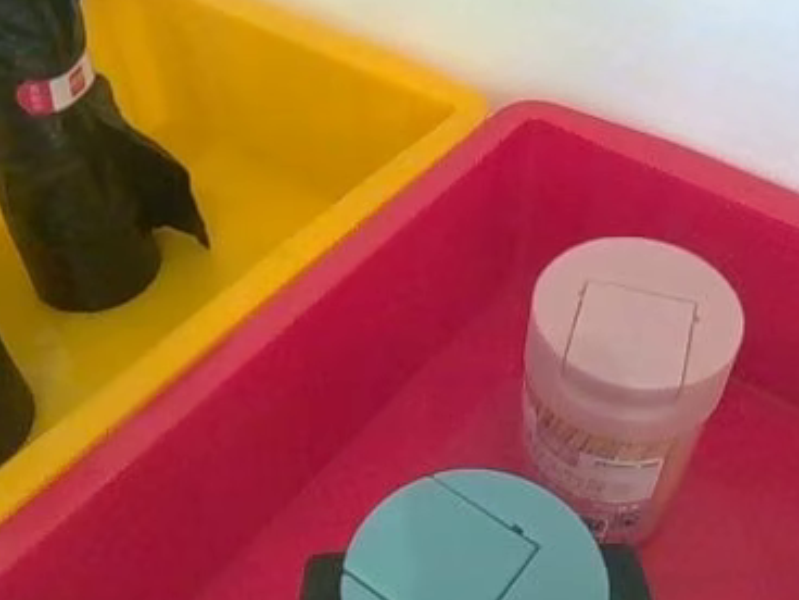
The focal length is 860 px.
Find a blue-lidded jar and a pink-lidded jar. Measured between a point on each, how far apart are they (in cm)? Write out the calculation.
Blue-lidded jar: pixel (470, 577), depth ≈ 15.2 cm
Pink-lidded jar: pixel (630, 361), depth ≈ 19.1 cm
Offset across the image ≈ 5.5 cm
Depth offset = 19.1 − 15.2 = 3.9 cm
Straight-line distance = √(offset across the image² + depth offset²) = √(5.5² + 3.9²) = 6.7 cm
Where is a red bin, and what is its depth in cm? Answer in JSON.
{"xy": [782, 242], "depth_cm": 24.5}
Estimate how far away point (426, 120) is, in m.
0.288
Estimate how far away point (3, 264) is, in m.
0.319
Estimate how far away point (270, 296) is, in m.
0.221
